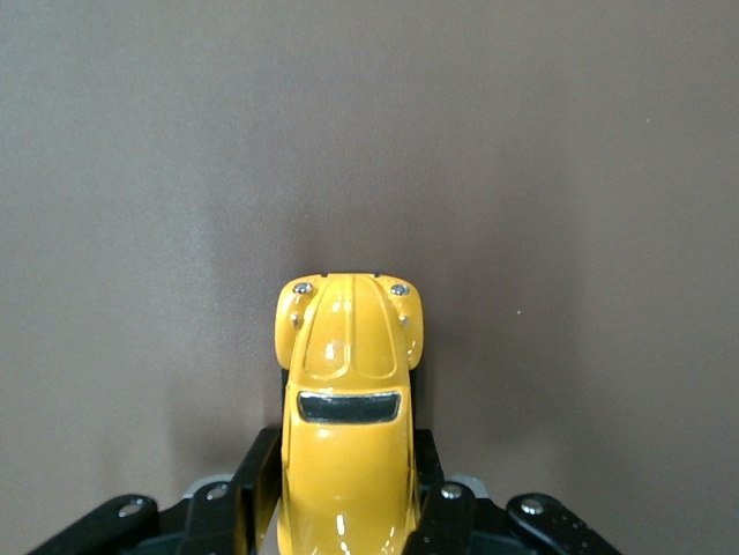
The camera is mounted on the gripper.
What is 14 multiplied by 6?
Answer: 84
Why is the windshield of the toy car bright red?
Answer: The windshield isn't red; it's dark, almost black.
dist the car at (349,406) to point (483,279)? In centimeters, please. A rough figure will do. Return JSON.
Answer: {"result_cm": 7}
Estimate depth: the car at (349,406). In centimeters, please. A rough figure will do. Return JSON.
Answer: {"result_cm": 12}
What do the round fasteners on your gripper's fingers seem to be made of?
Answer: They seem to be made of shiny metal.
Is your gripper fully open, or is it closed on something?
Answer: It's closed around a toy car, with a finger on each side.
